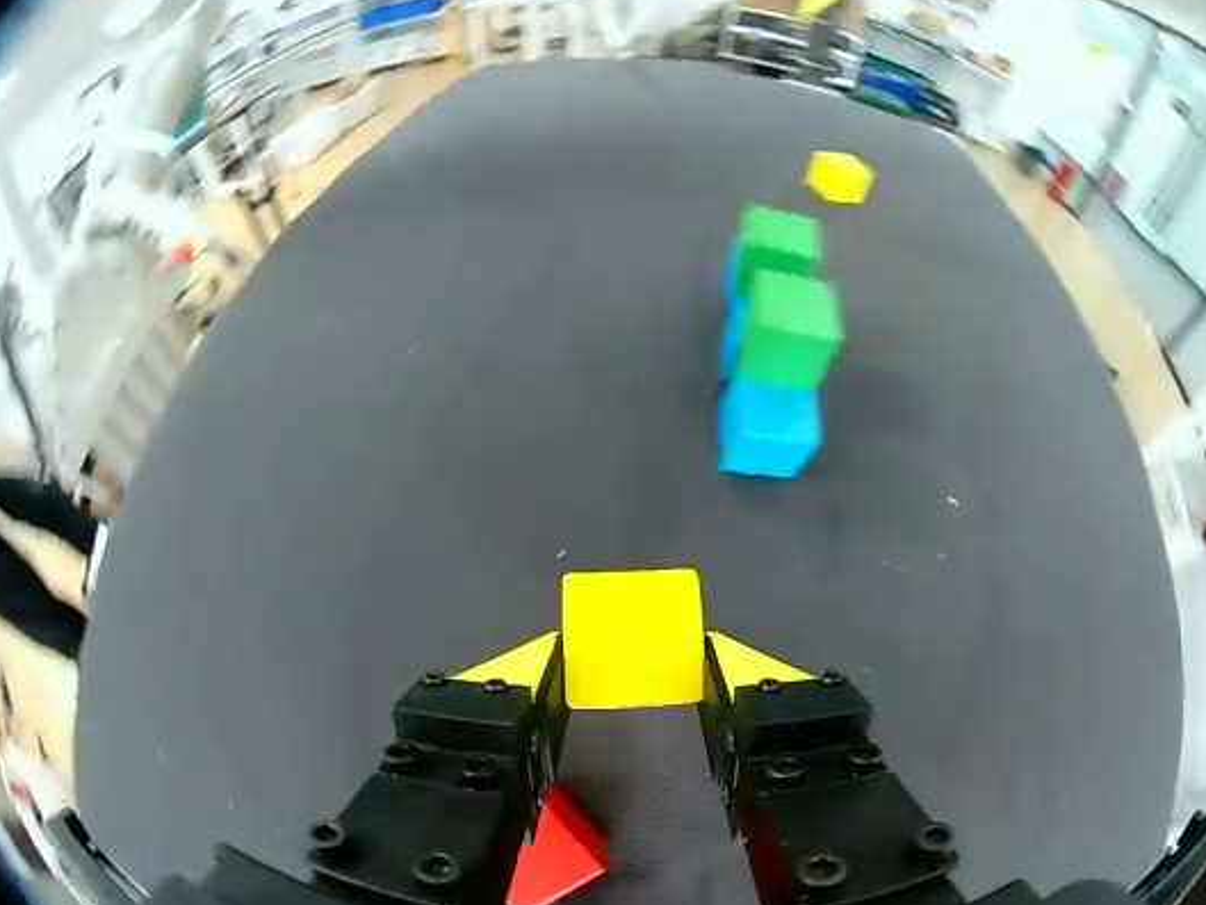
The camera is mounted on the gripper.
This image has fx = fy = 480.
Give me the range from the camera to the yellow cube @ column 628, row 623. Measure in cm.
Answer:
10.5 cm
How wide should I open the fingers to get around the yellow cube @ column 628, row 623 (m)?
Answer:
0.031 m
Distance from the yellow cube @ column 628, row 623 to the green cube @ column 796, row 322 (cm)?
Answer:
10.7 cm
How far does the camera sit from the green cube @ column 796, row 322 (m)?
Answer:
0.148 m
